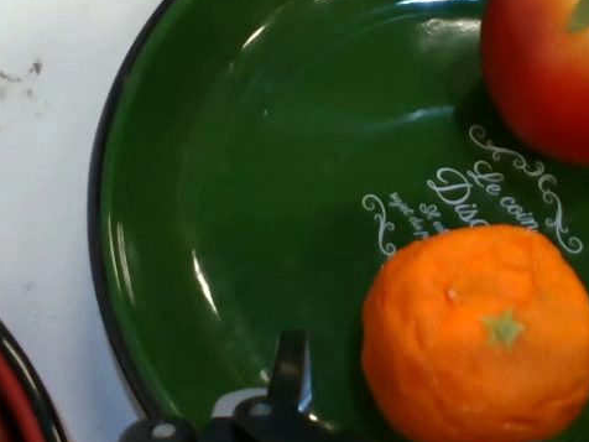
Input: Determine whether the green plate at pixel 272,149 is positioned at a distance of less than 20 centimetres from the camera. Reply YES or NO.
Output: NO
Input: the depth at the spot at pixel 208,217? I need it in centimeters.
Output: 24.4 centimetres
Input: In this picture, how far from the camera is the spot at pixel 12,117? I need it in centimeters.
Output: 26.8 centimetres
